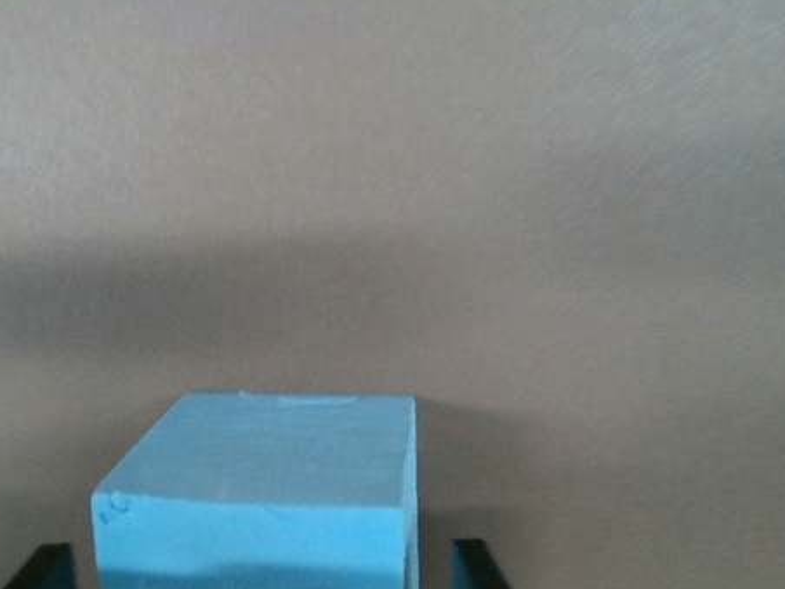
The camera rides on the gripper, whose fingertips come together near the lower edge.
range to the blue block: 12.2 centimeters
